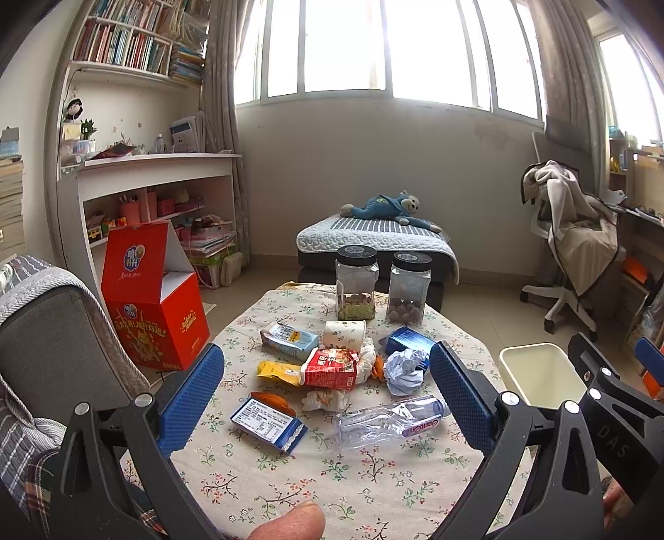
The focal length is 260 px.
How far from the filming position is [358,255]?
1.842ft

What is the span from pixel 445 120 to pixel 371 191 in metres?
0.608

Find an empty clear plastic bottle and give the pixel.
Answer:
(386, 420)

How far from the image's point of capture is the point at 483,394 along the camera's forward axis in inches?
2.71

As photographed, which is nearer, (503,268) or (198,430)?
(198,430)

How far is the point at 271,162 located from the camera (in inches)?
54.93

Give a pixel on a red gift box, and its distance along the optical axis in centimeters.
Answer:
(154,299), 63.0 centimeters

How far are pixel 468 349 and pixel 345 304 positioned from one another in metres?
0.303

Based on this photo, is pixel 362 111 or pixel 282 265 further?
pixel 282 265

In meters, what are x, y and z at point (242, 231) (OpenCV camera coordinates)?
(-0.525, -0.268, 1.516)

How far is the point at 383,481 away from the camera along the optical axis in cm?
24.4

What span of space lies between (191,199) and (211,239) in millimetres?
337

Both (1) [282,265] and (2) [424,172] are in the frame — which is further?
(1) [282,265]

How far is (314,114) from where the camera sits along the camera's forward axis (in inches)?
48.93

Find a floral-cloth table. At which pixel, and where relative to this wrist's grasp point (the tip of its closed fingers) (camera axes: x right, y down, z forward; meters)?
[316, 470], offset (-0.014, 0.220, 0.134)

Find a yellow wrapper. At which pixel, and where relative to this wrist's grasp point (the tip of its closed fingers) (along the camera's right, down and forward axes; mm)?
(278,372), offset (-84, 135, 290)

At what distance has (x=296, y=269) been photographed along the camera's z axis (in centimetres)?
160.5

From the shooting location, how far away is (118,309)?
2.100 feet

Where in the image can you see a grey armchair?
[54,332]

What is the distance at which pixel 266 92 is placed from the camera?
1.234 meters

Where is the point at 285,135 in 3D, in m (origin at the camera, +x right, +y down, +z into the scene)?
(-0.241, -0.813, 1.318)

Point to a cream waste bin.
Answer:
(540, 374)

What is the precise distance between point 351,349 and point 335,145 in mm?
1187
